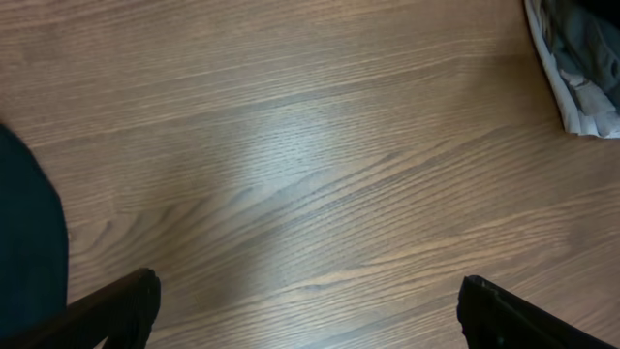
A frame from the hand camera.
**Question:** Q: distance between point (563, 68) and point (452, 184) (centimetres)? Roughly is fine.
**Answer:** Roughly 22 cm.

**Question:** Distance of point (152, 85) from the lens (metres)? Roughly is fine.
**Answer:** About 0.34 m.

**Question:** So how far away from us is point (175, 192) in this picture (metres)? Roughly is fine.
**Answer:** 0.34 m, roughly.

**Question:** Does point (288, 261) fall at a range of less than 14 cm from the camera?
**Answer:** No

